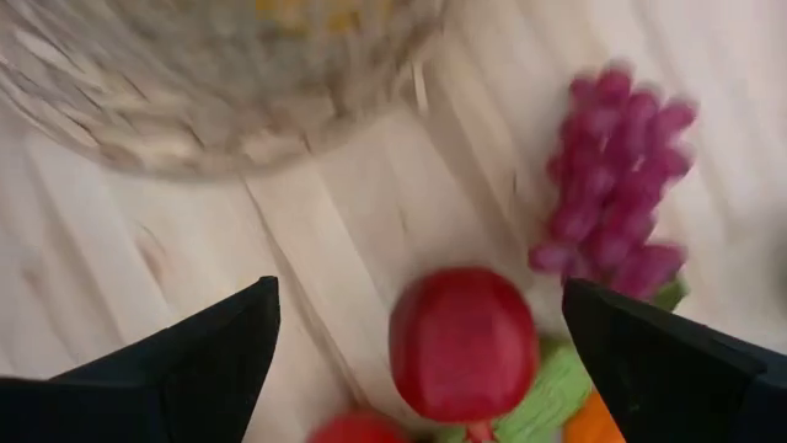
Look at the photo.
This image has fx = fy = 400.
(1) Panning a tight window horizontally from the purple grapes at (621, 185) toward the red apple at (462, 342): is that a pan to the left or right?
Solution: left
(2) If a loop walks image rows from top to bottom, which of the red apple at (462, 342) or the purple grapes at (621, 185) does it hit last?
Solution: the red apple
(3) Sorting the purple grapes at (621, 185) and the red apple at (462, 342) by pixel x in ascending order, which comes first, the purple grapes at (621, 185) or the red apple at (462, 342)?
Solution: the red apple
